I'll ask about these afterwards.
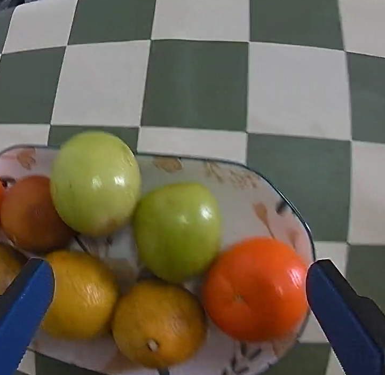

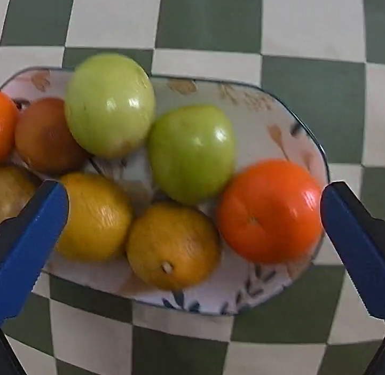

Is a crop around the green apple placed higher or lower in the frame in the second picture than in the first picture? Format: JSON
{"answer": "higher"}

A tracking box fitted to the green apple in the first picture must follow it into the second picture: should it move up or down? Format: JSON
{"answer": "up"}

